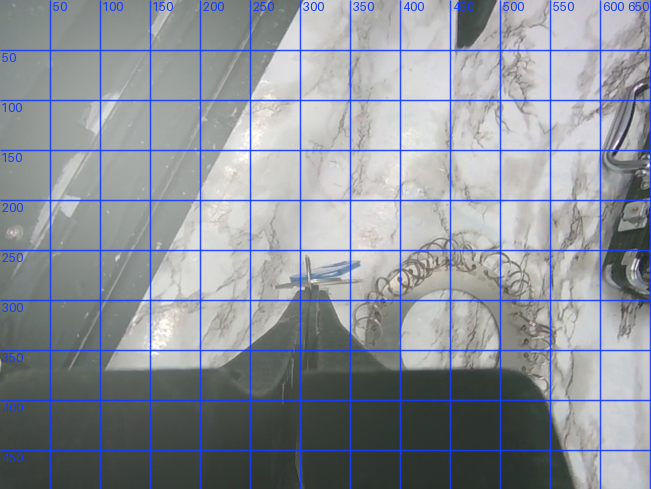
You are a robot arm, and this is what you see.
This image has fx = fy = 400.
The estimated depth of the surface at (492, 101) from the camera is 14.3 inches.
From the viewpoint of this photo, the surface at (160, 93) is 12.9 inches away.
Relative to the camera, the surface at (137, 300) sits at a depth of 11.9 inches.
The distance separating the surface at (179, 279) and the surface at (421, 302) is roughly 7.6 inches.
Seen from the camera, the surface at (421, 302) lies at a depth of 12.9 inches.
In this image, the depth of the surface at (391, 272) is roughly 12.9 inches.
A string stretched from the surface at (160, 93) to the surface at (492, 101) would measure 11.5 inches.
